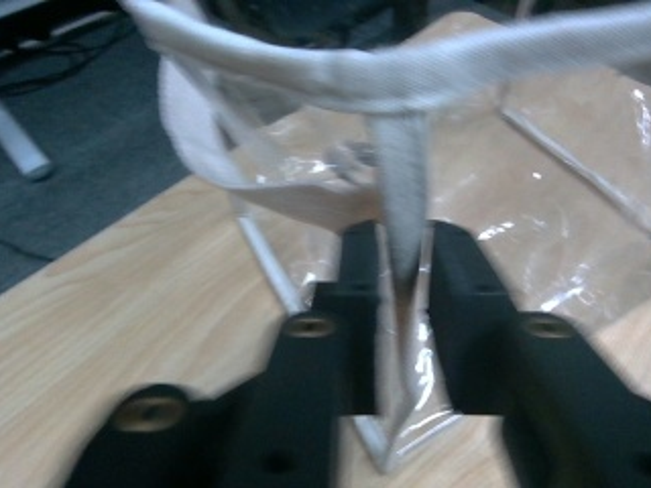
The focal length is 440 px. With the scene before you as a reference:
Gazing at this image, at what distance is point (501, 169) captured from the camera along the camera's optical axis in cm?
33.8

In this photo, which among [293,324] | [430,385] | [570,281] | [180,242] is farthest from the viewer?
[180,242]

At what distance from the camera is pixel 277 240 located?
319 millimetres

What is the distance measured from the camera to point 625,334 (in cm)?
25.1

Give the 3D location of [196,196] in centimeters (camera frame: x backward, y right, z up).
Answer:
(-35.3, -10.0, 3.7)

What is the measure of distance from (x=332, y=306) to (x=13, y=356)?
290 mm

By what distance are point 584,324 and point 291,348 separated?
0.25m

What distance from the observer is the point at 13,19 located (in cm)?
162.8

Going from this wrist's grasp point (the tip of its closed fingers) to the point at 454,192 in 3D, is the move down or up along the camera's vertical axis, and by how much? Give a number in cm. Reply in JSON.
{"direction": "up", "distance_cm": 4.7}

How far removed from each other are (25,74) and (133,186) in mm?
765

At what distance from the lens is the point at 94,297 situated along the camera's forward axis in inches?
12.09

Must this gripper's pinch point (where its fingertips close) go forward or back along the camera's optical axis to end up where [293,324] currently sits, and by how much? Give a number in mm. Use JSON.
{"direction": "back", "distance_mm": 38}

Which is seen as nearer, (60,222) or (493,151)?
(493,151)

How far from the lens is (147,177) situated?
4.137 ft

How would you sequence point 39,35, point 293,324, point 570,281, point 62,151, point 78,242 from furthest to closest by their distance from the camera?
point 39,35 > point 62,151 > point 78,242 > point 570,281 > point 293,324

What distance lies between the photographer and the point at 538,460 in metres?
0.06

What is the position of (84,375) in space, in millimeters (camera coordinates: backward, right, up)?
(-275, -143, -78)

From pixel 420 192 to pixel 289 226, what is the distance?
236mm

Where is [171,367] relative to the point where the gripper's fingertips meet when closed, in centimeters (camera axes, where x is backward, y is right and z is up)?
(-15.9, -11.0, -6.6)

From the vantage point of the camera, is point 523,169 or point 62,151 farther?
point 62,151

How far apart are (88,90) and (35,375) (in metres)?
1.51

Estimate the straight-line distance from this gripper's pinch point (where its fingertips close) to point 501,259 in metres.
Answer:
0.20

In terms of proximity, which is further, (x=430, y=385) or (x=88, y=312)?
(x=88, y=312)

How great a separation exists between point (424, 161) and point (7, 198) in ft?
4.82

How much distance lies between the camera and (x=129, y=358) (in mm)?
278

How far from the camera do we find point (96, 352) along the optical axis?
28.3 centimetres

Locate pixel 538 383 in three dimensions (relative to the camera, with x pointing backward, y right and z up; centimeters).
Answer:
(-5.9, 2.9, -1.9)
